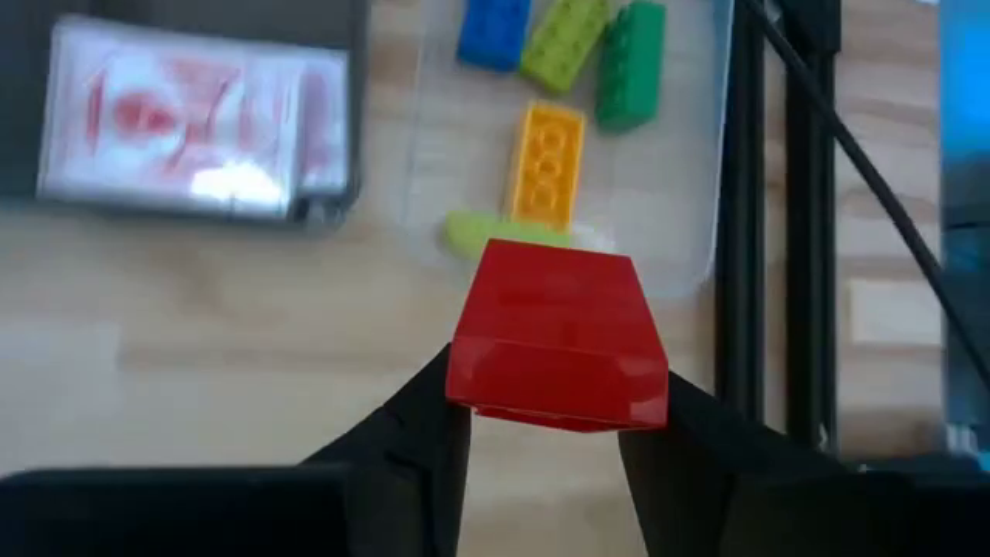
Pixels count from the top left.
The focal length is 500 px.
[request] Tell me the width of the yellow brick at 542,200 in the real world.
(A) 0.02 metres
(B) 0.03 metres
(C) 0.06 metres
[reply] (B)
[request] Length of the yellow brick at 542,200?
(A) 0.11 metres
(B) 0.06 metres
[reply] (B)
